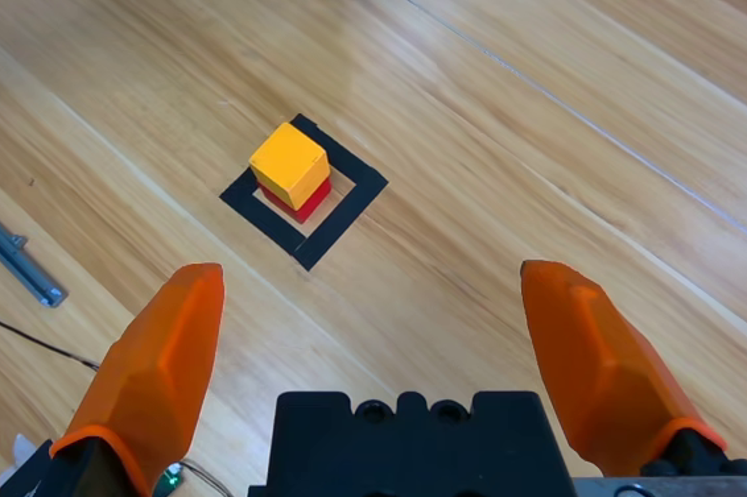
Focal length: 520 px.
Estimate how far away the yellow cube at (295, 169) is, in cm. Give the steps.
Physical size ≈ 5.0 cm
Endpoints: (266, 142), (316, 188)
Size in pixels = √((316 − 266)² + (188 − 142)²) = 68 px
Distance = focal length × physical size / size in pixels = 520 × 5.0 / 68 = 38.2 cm
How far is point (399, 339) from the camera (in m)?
0.406
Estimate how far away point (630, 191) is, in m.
0.431
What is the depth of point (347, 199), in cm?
43.6
